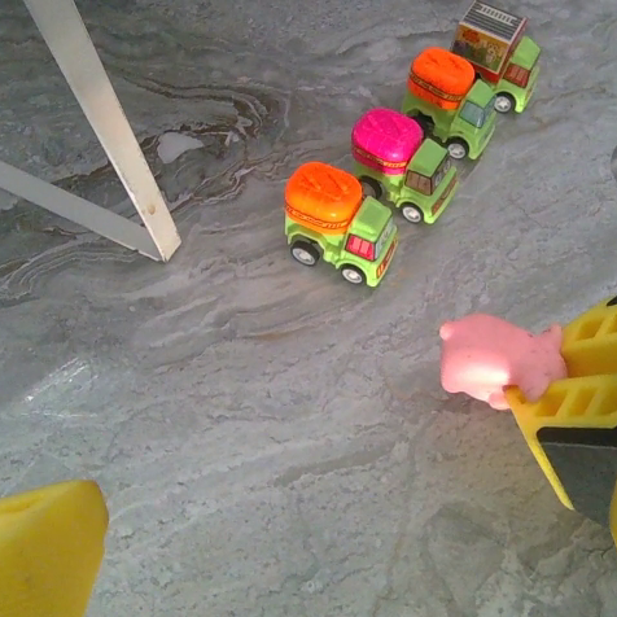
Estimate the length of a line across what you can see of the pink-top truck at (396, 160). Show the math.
Real size ≈ 5.5 cm
Opposite edges: (351, 132), (452, 196)
Size in pixels = √((452 − 351)² + (196 − 132)²) = 120 px
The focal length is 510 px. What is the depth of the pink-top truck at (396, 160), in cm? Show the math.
Distance = focal length × real size / size in pixels = 510 × 5.5 / 120 = 23.4 cm
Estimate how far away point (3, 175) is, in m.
0.23
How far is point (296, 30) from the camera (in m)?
0.29
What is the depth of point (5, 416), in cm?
18.7
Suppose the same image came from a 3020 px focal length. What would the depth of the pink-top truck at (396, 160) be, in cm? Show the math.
Distance = focal length × real size / size in pixels = 3020 × 5.5 / 120 = 138.4 cm
